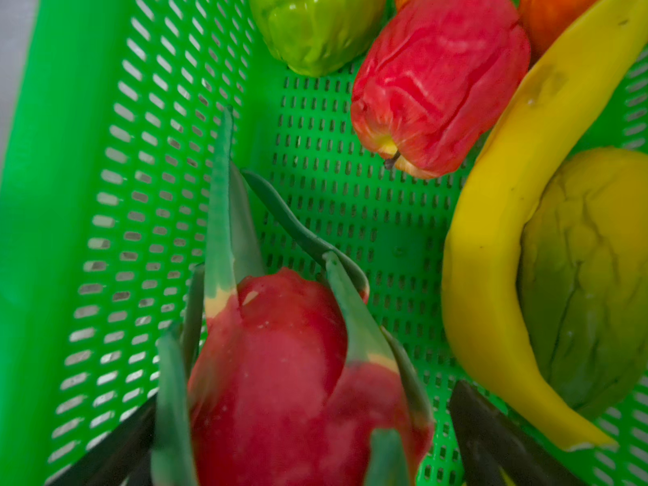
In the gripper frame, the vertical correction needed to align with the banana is 8.7 centimetres up.
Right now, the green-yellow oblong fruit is 12.7 centimetres from the gripper tips.
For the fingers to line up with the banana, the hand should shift 9.5 centimetres right.
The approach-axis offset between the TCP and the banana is 5.3 centimetres.
